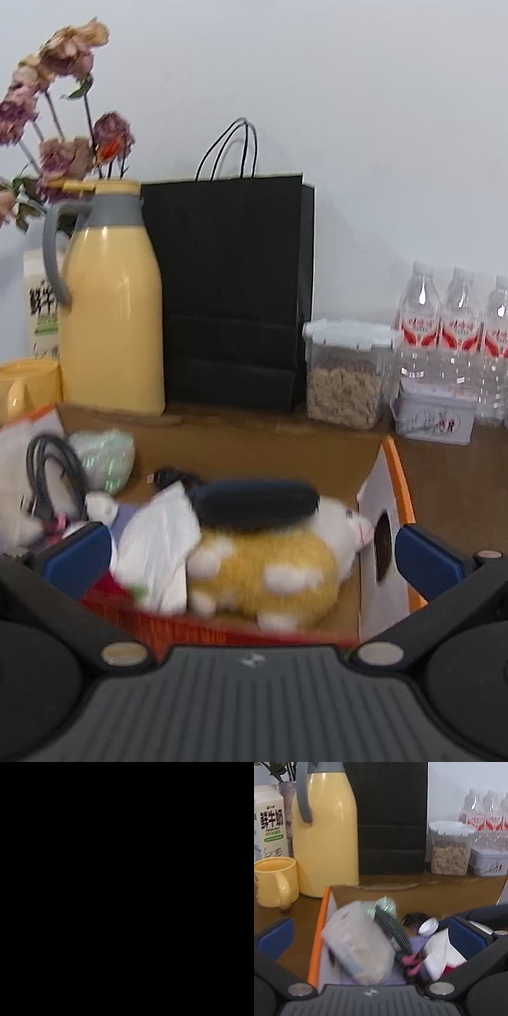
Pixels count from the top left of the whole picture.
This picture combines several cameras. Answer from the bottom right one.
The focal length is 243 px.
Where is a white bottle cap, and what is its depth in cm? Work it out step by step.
Position in the image: (428, 926)
Endpoints: (420, 935), (437, 919)
Size in pixels = √((437 − 420)² + (935 − 919)²) = 23 px
True size ≈ 3.4 cm
Distance from the camera = focal length × true size ÷ size in pixels = 243 × 3.4 ÷ 23 = 35.9 cm
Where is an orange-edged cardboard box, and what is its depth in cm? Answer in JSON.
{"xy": [317, 934], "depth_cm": 24.6}
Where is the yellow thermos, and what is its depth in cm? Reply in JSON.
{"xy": [325, 837], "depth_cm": 45.2}
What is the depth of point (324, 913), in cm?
29.3
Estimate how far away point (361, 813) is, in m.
0.583
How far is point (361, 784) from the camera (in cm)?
56.2
